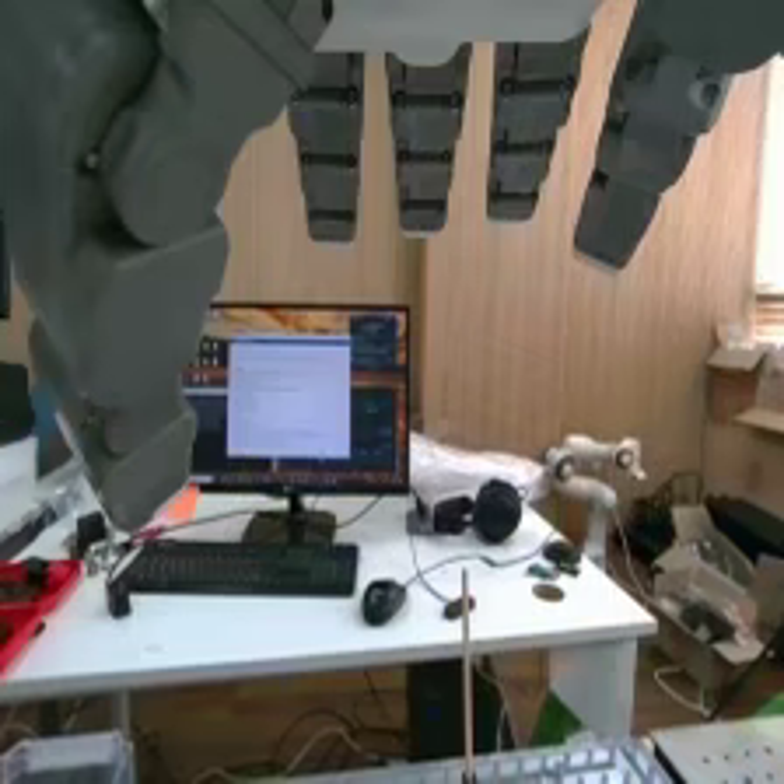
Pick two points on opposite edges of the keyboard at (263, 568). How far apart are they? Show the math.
Actual span: about 42.4 cm
Edges: (131, 566), (355, 571)
Span in the image = sqrt((355 - 131)^2 + (571 - 566)^2) = 224 px
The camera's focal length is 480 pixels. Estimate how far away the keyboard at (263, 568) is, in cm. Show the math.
Depth = focal length * actual span / span in the image = 480 * 42.4 / 224 = 90.9 cm
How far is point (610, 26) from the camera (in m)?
2.579
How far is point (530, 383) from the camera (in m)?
2.668
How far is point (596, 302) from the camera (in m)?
2.726
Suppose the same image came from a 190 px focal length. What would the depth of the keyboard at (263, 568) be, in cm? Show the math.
Depth = focal length * actual span / span in the image = 190 * 42.4 / 224 = 36.0 cm
